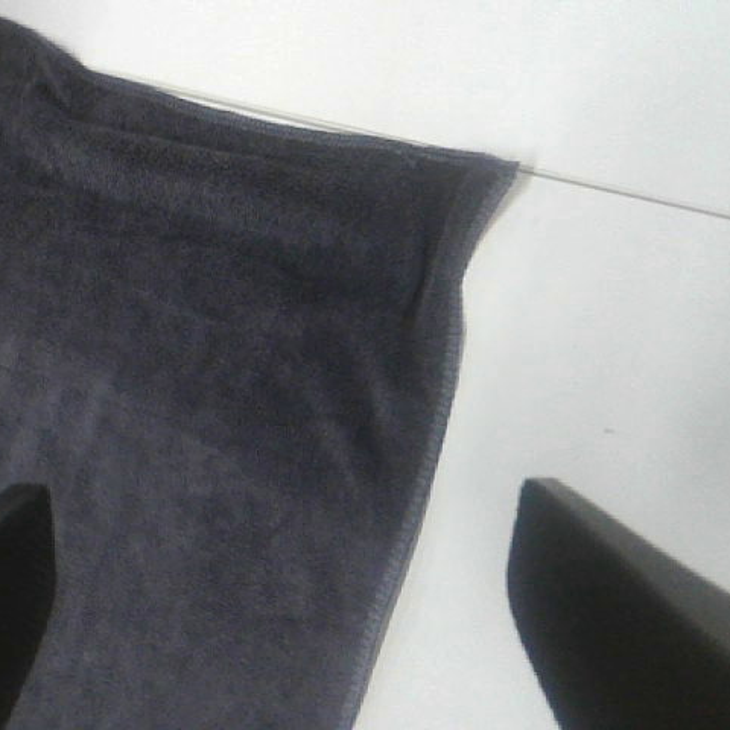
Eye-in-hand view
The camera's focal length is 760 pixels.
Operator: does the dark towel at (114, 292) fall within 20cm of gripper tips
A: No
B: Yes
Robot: A
